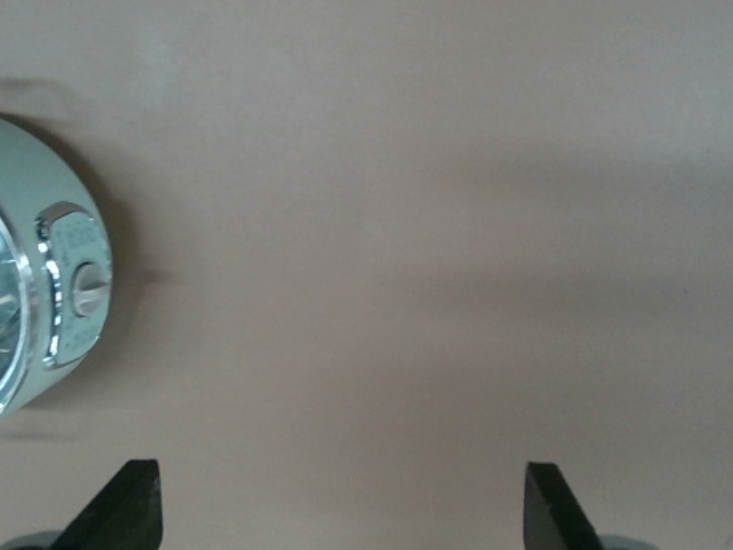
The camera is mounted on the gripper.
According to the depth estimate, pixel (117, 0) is 0.492 metres from the camera.
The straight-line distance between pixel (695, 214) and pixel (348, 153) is 0.300 metres.
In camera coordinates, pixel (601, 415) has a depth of 0.562 metres.
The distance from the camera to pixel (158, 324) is 0.555 metres.
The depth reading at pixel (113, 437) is 0.583 metres.
